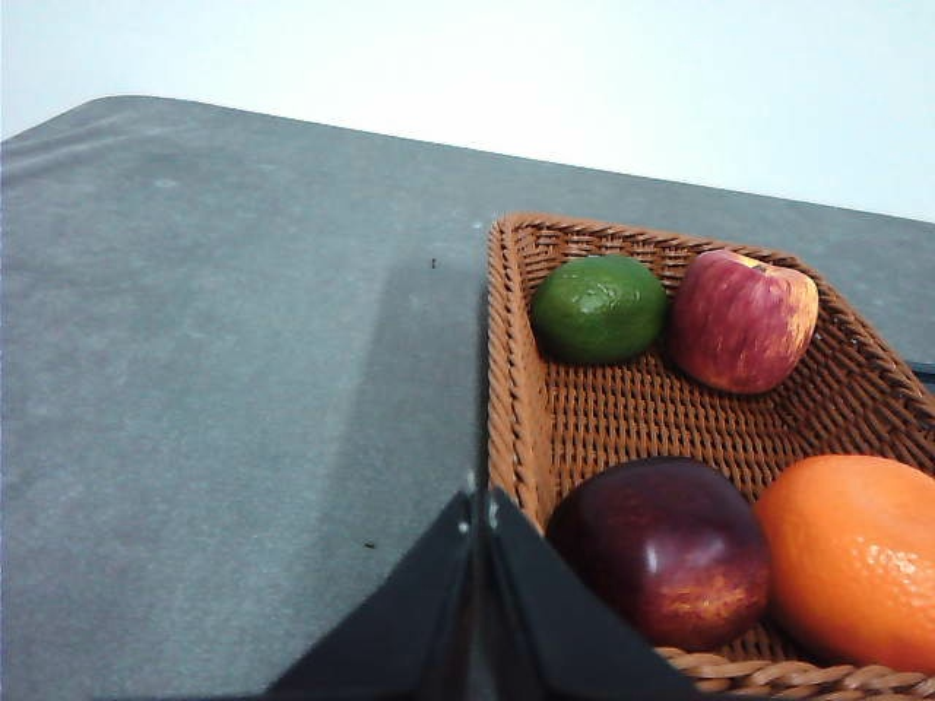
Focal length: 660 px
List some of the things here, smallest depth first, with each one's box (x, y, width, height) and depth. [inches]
red apple: [546, 457, 224, 193]; 7.5 in
orange fruit: [754, 456, 181, 217]; 8.2 in
brown wicker basket: [488, 213, 447, 487]; 12.5 in
red apple: [666, 250, 152, 144]; 12.9 in

